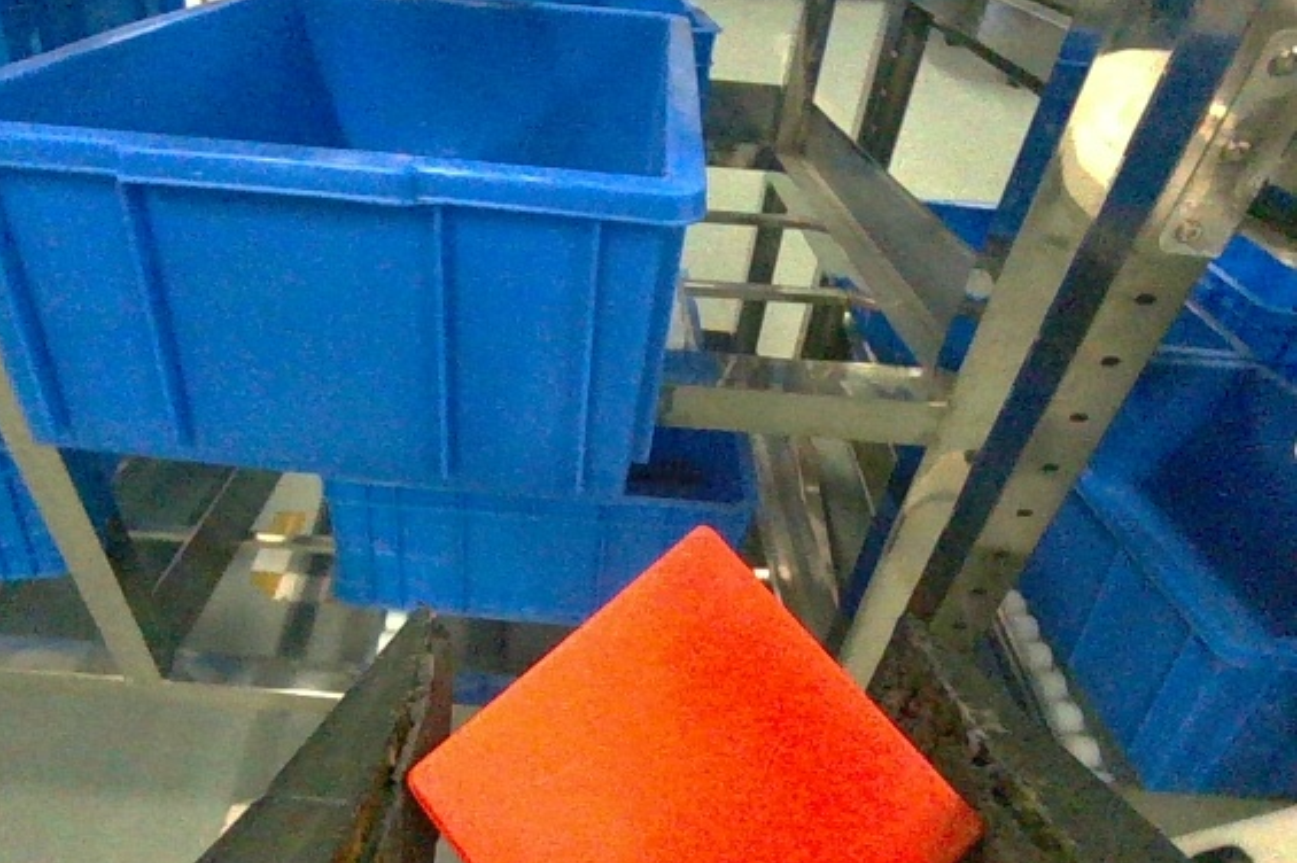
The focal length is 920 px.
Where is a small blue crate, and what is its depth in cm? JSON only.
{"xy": [524, 558], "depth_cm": 90.0}
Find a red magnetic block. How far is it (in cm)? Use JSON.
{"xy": [687, 792], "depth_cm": 7.5}
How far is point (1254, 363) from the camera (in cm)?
103.1
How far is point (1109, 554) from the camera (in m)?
0.776
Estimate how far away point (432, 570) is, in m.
0.920
